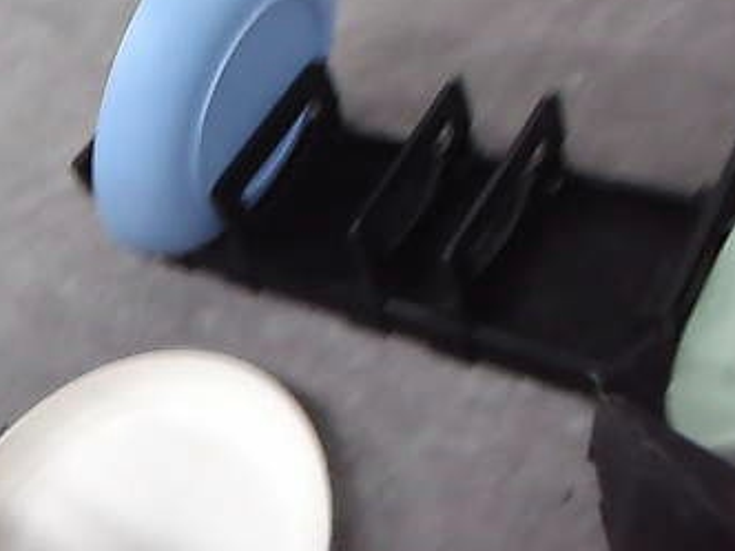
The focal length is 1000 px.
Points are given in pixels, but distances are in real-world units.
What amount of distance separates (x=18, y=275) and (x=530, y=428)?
1.108 ft

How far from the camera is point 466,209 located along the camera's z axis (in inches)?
20.55

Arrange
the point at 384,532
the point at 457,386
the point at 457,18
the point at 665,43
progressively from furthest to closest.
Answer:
1. the point at 457,18
2. the point at 665,43
3. the point at 457,386
4. the point at 384,532

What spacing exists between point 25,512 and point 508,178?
0.28m

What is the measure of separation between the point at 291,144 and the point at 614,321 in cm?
19.6

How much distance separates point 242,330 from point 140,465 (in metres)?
0.09

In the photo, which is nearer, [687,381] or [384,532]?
[687,381]

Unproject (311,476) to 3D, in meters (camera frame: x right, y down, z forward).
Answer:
(-0.025, 0.088, 0.448)

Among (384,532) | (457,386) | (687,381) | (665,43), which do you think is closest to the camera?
(687,381)

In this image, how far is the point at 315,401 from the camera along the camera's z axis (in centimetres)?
49.2

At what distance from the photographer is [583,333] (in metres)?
0.46

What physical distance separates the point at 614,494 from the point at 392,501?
0.34 m

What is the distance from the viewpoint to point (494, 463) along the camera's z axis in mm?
444

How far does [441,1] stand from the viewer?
0.66 m

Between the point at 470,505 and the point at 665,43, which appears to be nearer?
the point at 470,505

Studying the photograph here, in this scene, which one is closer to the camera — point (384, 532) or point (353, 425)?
point (384, 532)

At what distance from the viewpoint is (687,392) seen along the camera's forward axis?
0.41 metres

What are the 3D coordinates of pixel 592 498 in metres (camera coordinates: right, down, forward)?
(0.090, 0.089, 0.423)

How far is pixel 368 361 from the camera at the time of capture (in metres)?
0.50

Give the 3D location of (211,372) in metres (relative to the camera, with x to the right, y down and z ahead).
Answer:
(-0.077, 0.048, 0.495)

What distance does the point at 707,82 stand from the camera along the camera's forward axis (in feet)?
1.78

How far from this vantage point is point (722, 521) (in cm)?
9.8

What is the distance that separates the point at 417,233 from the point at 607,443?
392 mm
